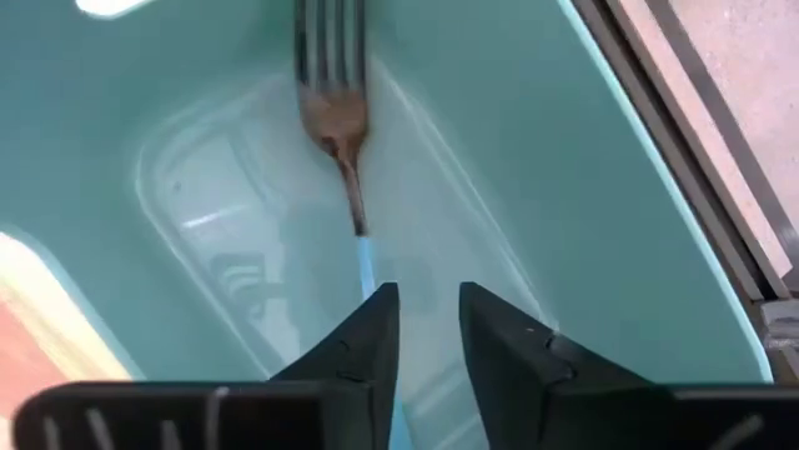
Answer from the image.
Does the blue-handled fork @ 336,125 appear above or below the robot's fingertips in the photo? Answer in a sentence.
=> The blue-handled fork @ 336,125 appears above the robot's fingertips in the photo.
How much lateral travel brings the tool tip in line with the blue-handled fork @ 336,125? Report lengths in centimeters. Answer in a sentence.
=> The sideways correction needed to align the end effector with the blue-handled fork @ 336,125 is 3.4 centimeters to the left.
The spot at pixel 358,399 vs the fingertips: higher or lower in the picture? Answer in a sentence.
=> In the picture, the spot at pixel 358,399 appears lower than the fingertips.
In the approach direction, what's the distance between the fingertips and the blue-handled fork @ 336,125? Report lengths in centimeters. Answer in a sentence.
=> In the pointing direction, the distance still to close between the jaws and the blue-handled fork @ 336,125 is 6.3 centimeters.
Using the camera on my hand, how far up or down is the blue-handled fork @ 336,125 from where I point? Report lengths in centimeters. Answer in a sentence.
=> To line the gripper up with the blue-handled fork @ 336,125 in its own frame, it must move 3.8 centimeters up.
